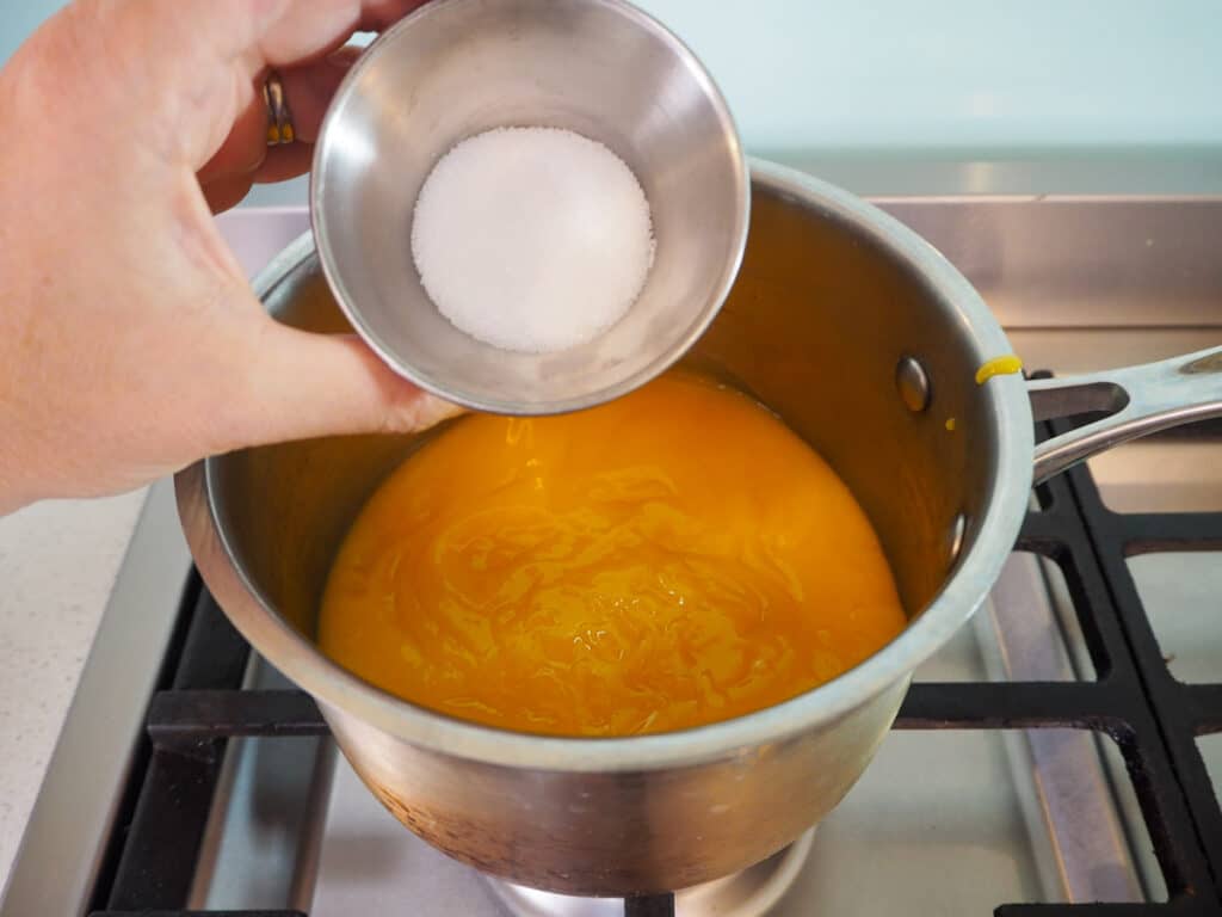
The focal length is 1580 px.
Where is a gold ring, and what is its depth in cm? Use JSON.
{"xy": [277, 111], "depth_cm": 35.4}
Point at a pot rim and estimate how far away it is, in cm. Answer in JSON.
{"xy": [707, 734], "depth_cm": 27.3}
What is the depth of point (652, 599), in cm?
39.7
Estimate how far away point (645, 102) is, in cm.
34.3
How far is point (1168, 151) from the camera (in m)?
0.469
